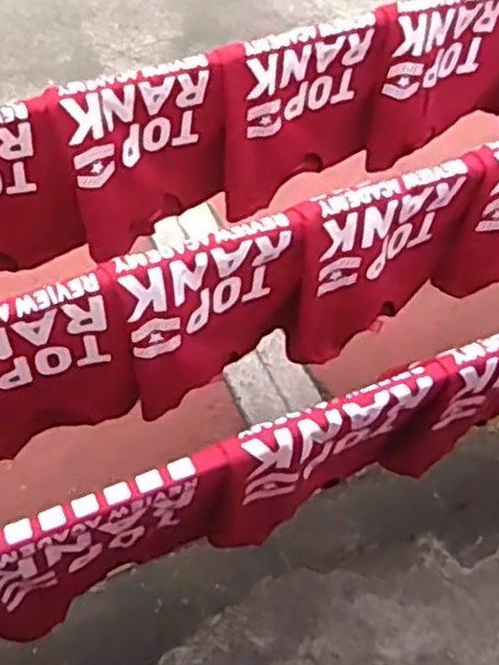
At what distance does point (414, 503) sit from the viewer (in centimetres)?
149.4

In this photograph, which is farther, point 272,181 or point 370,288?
point 272,181

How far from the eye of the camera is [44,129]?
105.8 cm

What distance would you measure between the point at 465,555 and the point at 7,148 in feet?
3.588

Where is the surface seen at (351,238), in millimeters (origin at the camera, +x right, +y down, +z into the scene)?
(136, -128, 1037)

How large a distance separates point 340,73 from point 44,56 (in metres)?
1.117

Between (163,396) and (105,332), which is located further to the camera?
(163,396)

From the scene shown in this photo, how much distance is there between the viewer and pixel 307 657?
1.349 metres

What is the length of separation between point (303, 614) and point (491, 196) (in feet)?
2.561

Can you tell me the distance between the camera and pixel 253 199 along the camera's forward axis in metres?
1.380

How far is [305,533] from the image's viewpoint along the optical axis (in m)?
1.519

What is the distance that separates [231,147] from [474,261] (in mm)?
432

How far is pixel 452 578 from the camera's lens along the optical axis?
143.1 cm

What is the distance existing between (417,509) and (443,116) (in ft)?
2.471

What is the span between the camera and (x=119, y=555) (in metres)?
0.943

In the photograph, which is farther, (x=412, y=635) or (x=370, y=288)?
(x=412, y=635)

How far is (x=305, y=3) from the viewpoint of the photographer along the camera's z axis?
2.277m

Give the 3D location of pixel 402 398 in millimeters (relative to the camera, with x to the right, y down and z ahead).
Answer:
(172, 74, 878)

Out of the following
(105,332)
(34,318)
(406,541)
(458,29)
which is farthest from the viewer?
(406,541)

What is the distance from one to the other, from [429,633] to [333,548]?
0.718 ft

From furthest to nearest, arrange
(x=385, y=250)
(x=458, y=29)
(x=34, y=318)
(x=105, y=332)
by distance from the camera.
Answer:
(x=458, y=29) → (x=385, y=250) → (x=105, y=332) → (x=34, y=318)

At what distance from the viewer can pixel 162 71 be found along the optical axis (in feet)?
3.578

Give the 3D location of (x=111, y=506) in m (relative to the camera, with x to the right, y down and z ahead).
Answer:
(-0.139, 0.174, 0.764)
